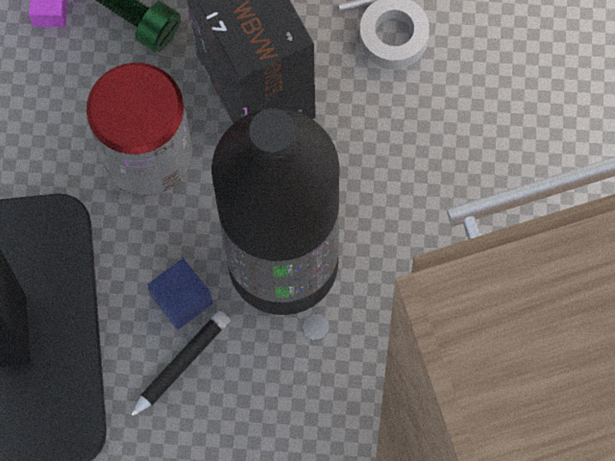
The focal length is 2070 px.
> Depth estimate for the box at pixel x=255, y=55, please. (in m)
around 1.52 m
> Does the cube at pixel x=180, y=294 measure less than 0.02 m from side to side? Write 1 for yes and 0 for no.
0
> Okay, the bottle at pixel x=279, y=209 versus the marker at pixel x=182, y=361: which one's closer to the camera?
the bottle
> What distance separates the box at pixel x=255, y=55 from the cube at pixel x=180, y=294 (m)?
around 0.20 m
